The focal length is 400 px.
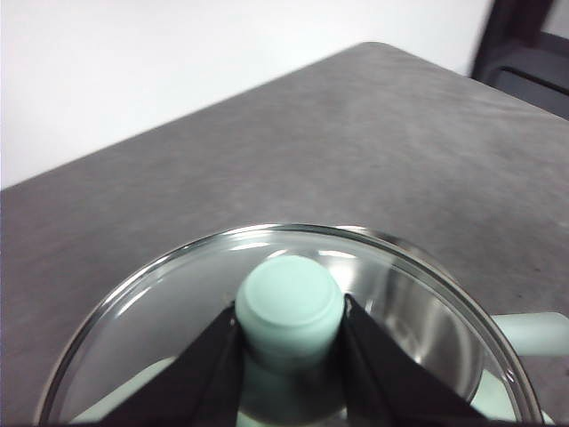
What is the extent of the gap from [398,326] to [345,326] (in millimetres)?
73

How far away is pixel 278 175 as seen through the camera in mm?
575

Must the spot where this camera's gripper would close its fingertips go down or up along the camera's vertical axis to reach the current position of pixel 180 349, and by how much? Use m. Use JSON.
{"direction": "down", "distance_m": 0.027}

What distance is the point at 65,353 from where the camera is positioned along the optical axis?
14.1 centimetres

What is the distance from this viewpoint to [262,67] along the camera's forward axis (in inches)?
28.69

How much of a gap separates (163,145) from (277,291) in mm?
549

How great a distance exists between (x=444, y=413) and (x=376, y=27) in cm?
97.1

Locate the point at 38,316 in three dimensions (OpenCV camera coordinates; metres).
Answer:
(-0.251, 0.102, 0.403)

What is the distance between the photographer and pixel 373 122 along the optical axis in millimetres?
684

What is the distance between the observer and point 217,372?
8.3cm

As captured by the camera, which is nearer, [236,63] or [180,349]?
[180,349]

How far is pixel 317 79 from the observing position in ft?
2.532

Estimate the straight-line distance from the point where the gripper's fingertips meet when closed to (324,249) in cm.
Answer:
5.1

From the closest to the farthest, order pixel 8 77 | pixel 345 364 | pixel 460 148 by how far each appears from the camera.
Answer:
pixel 345 364
pixel 8 77
pixel 460 148

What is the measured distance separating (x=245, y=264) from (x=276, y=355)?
0.264ft

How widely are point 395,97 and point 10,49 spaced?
58.5cm

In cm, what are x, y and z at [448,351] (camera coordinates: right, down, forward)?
(6.0, 5.3, 15.5)

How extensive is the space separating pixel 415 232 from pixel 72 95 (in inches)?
18.49

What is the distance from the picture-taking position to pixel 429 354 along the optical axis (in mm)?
157

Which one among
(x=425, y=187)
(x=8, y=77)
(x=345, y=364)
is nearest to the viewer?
(x=345, y=364)

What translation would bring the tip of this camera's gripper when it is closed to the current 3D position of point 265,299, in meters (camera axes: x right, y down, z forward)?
(-0.006, -0.005, -0.031)

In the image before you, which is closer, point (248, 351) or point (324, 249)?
point (248, 351)

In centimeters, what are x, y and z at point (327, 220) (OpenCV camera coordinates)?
(4.7, 0.8, 52.0)

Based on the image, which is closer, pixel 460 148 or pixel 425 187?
pixel 425 187

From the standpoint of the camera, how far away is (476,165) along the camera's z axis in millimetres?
618

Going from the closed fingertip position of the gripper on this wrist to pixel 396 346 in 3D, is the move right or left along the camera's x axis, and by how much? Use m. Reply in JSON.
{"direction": "right", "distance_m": 0.023}

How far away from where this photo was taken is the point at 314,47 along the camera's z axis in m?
0.799
